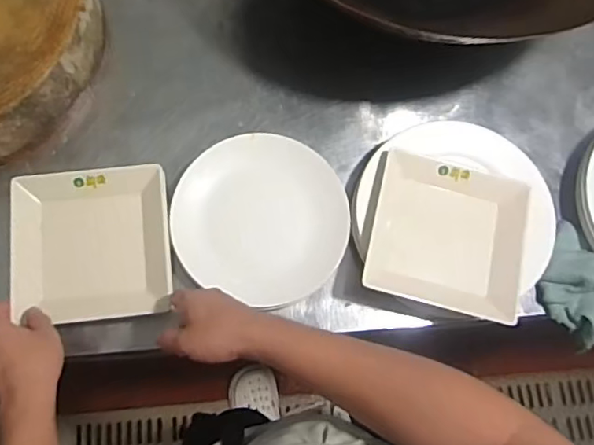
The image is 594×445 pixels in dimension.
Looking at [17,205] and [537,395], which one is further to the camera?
[537,395]

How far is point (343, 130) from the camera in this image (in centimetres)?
78.7

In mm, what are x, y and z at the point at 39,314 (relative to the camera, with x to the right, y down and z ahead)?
(-298, 107, 639)

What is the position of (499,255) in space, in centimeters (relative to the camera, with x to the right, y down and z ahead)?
(25.3, 4.1, 72.7)

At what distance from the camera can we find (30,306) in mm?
657

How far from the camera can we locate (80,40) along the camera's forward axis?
0.700 metres

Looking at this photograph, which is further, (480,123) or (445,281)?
(480,123)

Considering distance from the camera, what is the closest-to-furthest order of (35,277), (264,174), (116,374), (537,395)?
(35,277)
(264,174)
(537,395)
(116,374)

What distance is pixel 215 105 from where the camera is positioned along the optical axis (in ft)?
2.611

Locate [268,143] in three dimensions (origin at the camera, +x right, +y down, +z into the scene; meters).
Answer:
(-0.038, -0.105, 0.749)

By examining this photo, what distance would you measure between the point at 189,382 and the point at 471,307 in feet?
5.055

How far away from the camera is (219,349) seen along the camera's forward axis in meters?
0.542

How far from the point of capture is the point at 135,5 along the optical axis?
0.819 metres

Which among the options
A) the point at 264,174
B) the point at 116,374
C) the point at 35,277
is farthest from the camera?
the point at 116,374

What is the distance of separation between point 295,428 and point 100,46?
55.7 cm

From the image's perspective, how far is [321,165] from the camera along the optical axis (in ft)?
2.452

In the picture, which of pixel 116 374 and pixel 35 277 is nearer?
pixel 35 277

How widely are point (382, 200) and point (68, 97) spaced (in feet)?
1.402

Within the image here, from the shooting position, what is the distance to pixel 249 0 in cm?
83.1

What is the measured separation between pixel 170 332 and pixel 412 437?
0.256m

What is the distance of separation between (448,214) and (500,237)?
7.1cm

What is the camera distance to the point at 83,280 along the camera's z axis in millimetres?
683

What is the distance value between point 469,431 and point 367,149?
0.435m
